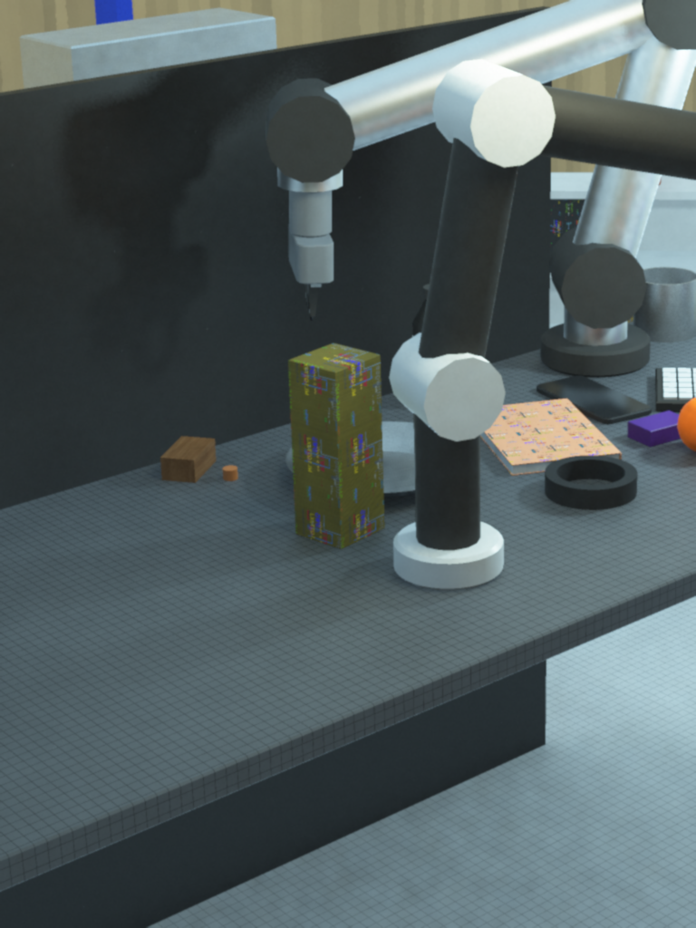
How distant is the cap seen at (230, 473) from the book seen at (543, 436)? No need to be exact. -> ~0.4 meters
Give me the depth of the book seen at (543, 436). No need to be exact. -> ~2.3 meters
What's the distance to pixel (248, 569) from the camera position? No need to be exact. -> ~2.0 meters
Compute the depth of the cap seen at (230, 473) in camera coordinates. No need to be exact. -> ~2.2 meters
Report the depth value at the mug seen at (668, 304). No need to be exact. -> ~2.6 meters
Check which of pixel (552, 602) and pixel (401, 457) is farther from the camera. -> pixel (401, 457)
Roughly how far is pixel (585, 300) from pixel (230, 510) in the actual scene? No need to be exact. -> ~0.6 meters
